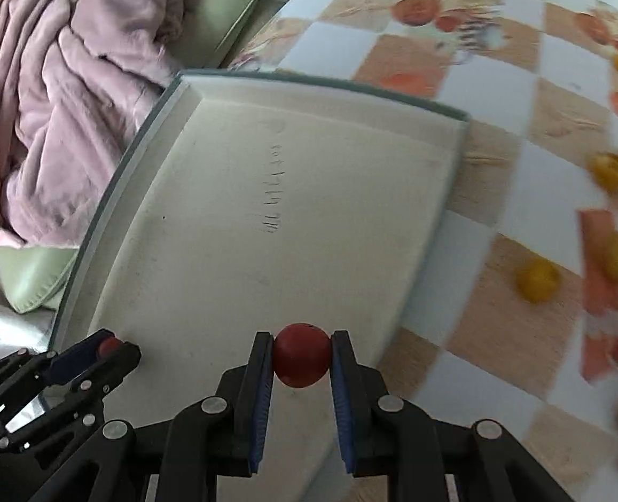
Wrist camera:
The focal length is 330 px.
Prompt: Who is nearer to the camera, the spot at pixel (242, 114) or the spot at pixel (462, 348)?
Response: The spot at pixel (462, 348)

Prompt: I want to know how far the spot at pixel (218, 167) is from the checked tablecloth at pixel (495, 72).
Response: Approx. 207 millimetres

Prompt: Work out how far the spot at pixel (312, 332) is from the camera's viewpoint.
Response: Approx. 111 millimetres

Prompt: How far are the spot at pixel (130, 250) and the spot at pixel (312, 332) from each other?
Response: Approx. 179 millimetres

